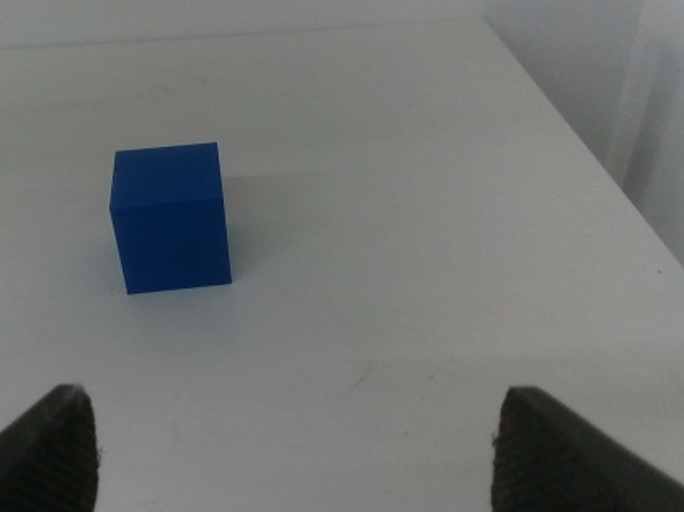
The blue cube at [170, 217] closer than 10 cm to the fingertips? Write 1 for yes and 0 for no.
0

